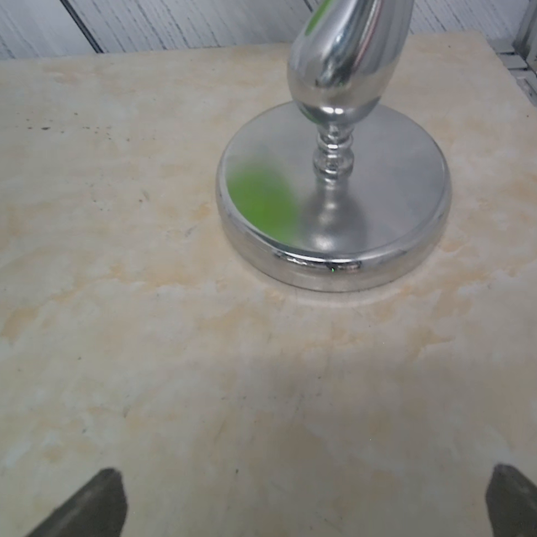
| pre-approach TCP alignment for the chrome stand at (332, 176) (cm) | right 1.1, up 3.5 |
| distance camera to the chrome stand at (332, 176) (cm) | 20.7 |
